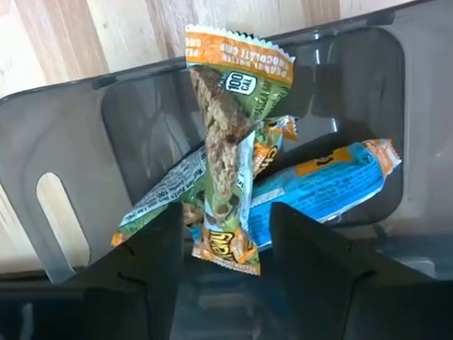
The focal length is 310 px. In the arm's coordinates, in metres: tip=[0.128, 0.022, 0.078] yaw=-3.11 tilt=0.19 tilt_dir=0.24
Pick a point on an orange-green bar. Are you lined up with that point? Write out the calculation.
Orange-green bar: pixel (228, 139)
Going straight down, the gripper lands at: (240, 181)
Error right in the picture ≈ -0.004 m
Error up in the picture ≈ 0.021 m
Picture right, in the arm's axes = (cos(yaw), sin(yaw)) = (cos(-3.11), sin(-3.11)) = (-1.000, -0.032)
Picture up, in the arm's axes = (-sin(yaw), cos(yaw)) = (0.032, -1.000)
Move = error right × picture right + error up × picture up = -0.004 × (-1.000, -0.032) + 0.021 × (0.032, -1.000) = (0.005, -0.021) m
New position = tip + move = (0.128, 0.022) + (0.005, -0.021) = (0.133, 0.001) m
Length of the move = √(0.005² + (-0.021)²) = 0.022 m
Lined up (within 0.02 m)? 0.022 ≥ 0.02, so no
